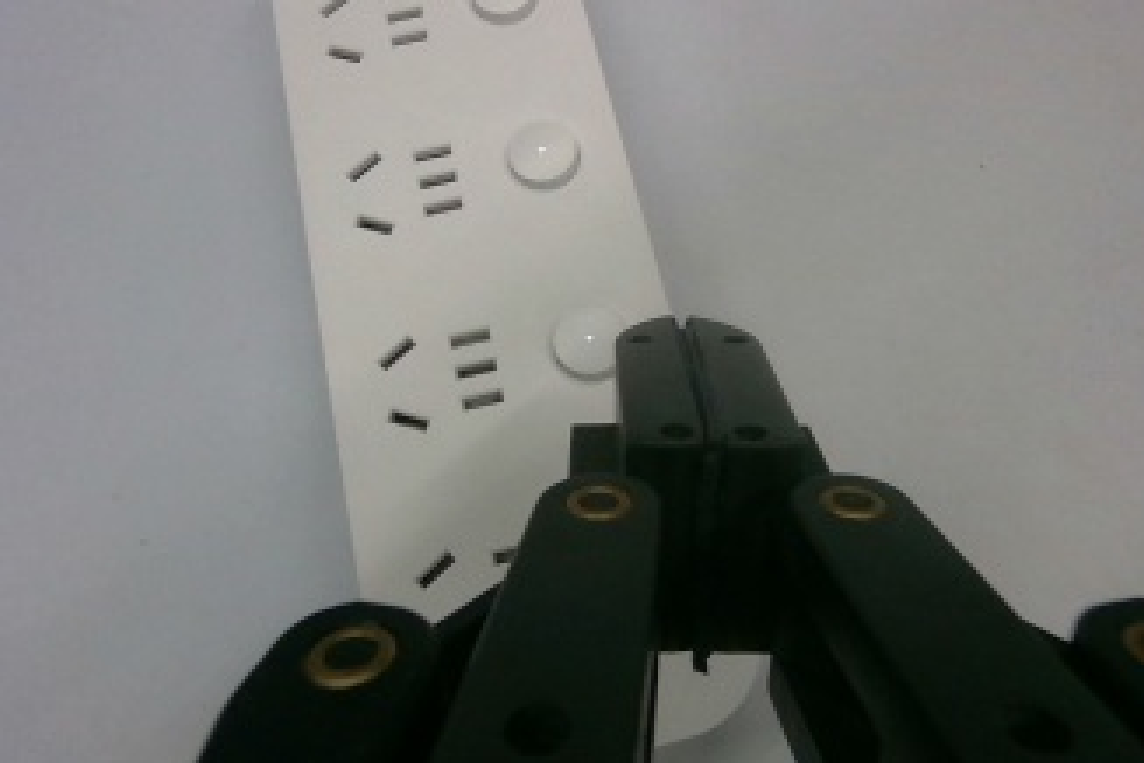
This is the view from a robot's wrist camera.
Operator: Please say whether the round button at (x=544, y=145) is narrow enough for gripper fingers that open to 2.7 centimeters.
A. No B. Yes
Robot: B
Operator: To head to the round button, should the power strip move down or up in the image?
A. up B. down
Robot: A
